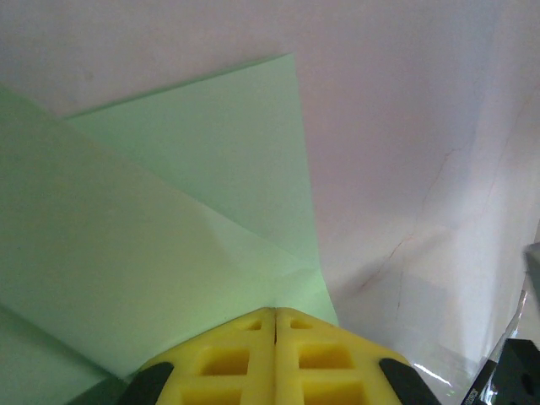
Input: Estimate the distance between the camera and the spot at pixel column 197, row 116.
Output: About 2.6 in
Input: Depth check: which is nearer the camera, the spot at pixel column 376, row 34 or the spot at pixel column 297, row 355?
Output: The spot at pixel column 297, row 355
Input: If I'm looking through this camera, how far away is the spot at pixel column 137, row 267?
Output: About 2.5 in
